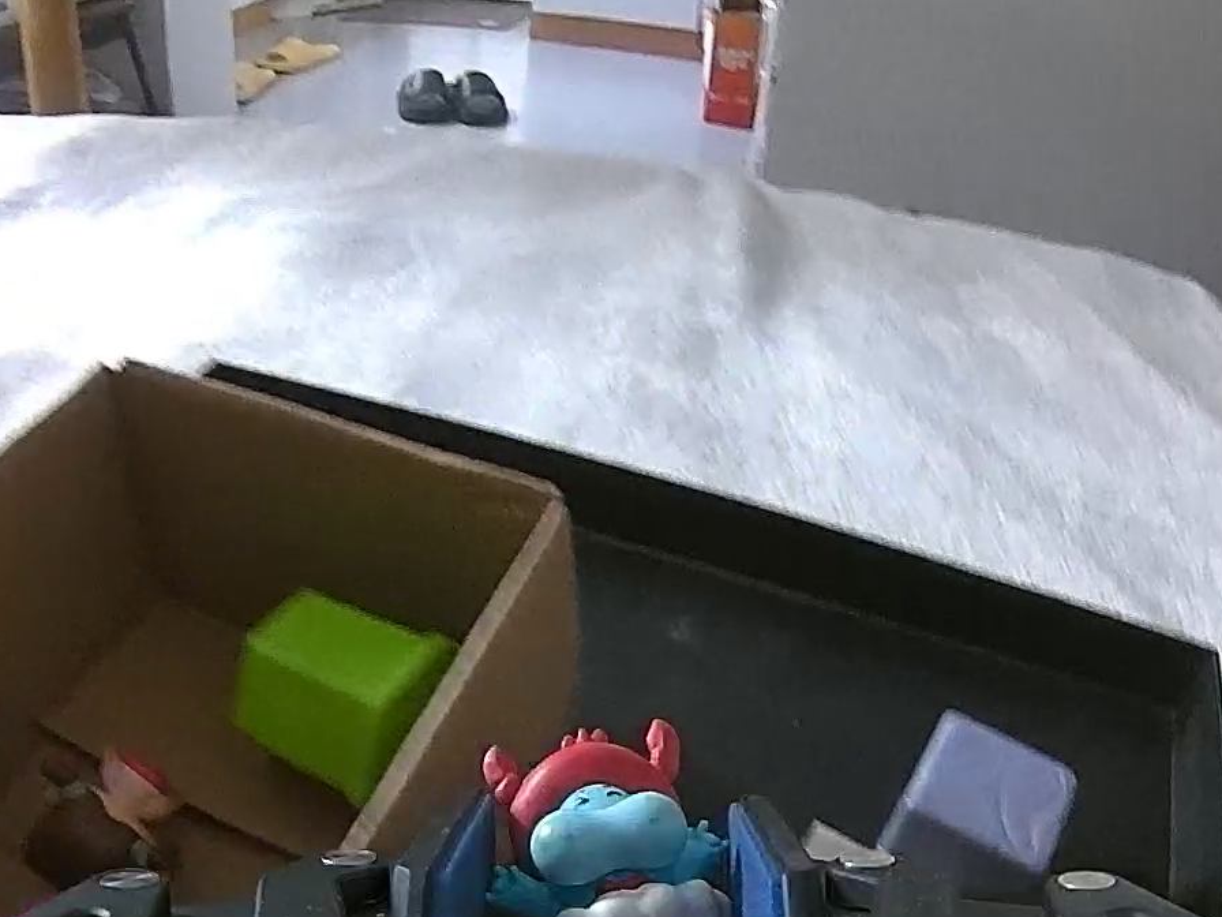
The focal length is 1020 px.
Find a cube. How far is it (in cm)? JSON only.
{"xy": [329, 682], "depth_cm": 23.2}
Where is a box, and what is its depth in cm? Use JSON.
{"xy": [738, 18], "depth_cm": 182.3}
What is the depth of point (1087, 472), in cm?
41.6
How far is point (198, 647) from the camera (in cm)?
29.0
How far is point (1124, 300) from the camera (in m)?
0.542
